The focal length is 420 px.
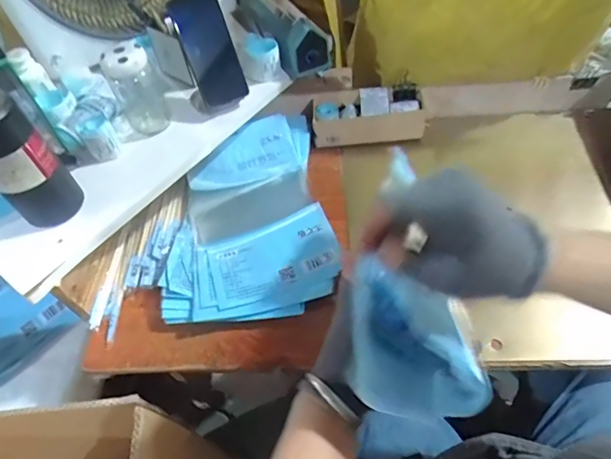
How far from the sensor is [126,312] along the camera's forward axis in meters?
0.623

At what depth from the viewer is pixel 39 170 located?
0.518 metres

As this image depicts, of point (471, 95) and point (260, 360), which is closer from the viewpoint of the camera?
point (260, 360)

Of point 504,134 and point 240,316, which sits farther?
point 504,134

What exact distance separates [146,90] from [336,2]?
0.666m

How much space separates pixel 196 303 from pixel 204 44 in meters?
0.394

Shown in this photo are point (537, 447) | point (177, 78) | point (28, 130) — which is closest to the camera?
point (537, 447)

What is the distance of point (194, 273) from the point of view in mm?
623

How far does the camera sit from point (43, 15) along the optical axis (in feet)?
2.259

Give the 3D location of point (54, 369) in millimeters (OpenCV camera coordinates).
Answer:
(-459, 256, 762)

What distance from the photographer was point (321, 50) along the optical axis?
72.9 cm

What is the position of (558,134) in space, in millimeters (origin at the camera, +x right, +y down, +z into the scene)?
(462, -174, 762)

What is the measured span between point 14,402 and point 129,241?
0.354 m

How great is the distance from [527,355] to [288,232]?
373mm

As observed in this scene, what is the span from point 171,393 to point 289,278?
53.4cm

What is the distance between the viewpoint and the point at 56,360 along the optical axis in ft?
2.522

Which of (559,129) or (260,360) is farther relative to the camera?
(559,129)

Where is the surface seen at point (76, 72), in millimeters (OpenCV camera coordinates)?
(-420, -287, 766)

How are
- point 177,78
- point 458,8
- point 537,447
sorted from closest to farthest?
point 537,447, point 458,8, point 177,78

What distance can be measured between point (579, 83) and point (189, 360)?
0.807 metres

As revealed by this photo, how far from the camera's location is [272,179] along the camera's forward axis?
2.372 ft

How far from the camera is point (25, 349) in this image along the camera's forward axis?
30.11 inches

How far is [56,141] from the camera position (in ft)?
2.206
